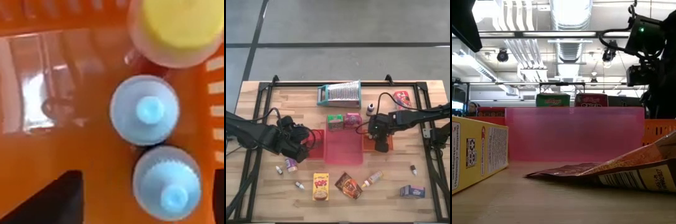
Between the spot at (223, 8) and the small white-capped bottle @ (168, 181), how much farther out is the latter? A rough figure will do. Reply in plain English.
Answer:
The distance from the camera to the small white-capped bottle @ (168, 181) exceeds that to the spot at (223, 8) by 0.02 m.
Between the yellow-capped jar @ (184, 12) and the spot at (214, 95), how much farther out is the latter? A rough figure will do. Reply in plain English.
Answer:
The distance from the camera to the spot at (214, 95) exceeds that to the yellow-capped jar @ (184, 12) by 0.05 m.
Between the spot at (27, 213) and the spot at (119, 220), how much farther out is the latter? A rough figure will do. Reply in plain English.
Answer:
The distance from the camera to the spot at (119, 220) exceeds that to the spot at (27, 213) by 0.06 m.
